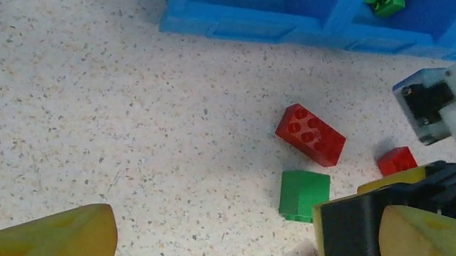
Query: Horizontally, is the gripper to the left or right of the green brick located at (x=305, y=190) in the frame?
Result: left
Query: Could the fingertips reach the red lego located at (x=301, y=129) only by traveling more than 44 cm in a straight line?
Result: nope
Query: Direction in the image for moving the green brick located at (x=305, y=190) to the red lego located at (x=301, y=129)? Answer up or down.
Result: up
